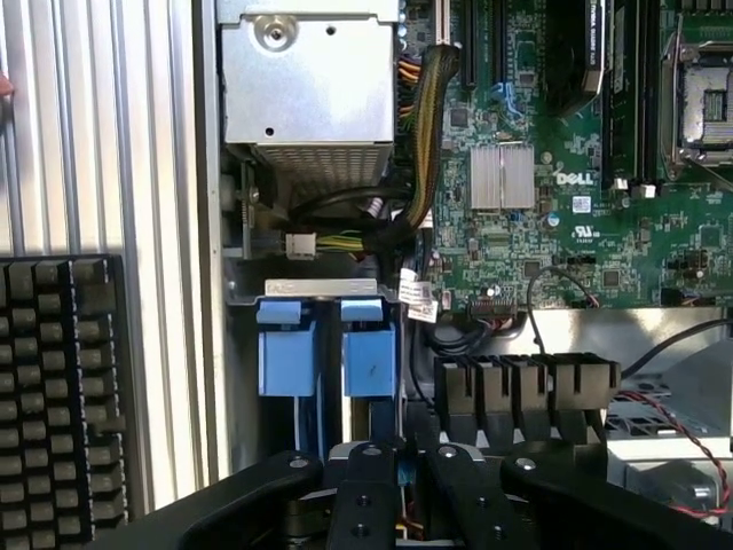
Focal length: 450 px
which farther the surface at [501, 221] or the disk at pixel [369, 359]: the surface at [501, 221]
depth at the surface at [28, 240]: 331 millimeters
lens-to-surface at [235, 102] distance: 165 millimeters
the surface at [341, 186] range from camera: 260 millimeters
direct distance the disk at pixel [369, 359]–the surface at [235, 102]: 110 millimeters
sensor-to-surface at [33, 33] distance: 325 millimeters
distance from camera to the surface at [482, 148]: 306 millimeters
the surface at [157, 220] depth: 336 millimeters
